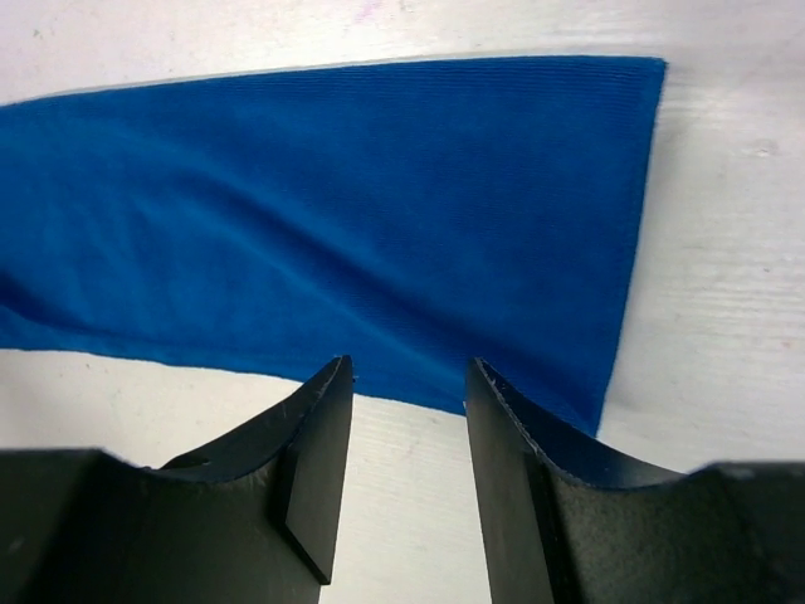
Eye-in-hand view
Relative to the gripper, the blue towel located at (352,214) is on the left.
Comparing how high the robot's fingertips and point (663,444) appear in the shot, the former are higher.
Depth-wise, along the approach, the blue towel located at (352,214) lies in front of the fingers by 3in.
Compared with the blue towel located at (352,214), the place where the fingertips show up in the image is lower.
